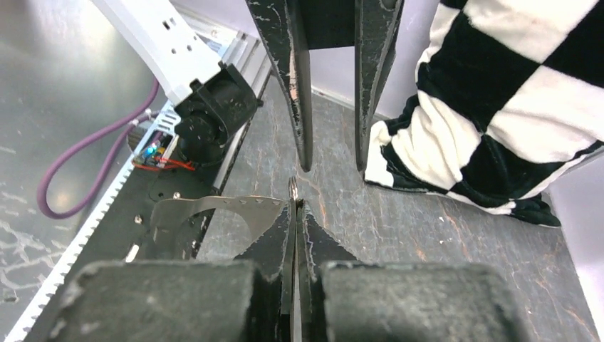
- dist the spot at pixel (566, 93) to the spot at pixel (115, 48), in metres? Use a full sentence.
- The vector from the spot at pixel (566, 93) to the spot at pixel (115, 48) has a length of 0.654 metres.
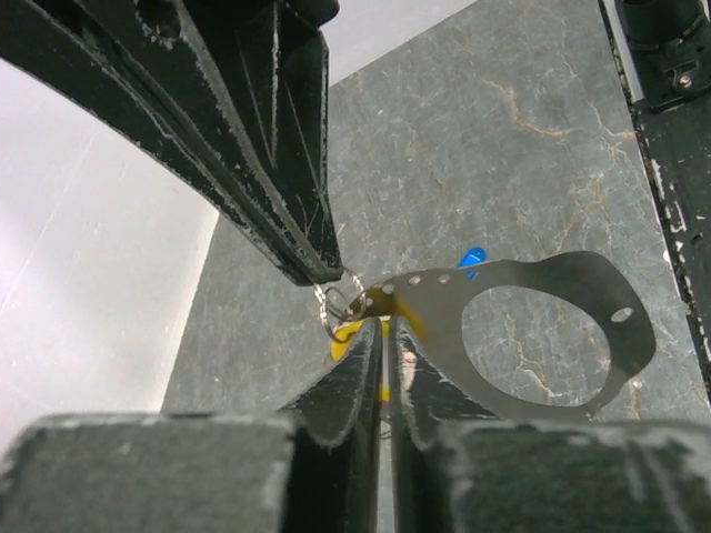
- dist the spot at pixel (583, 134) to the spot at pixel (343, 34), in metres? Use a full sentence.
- The vector from the spot at pixel (583, 134) to the spot at pixel (343, 34) has a length of 0.511 metres.
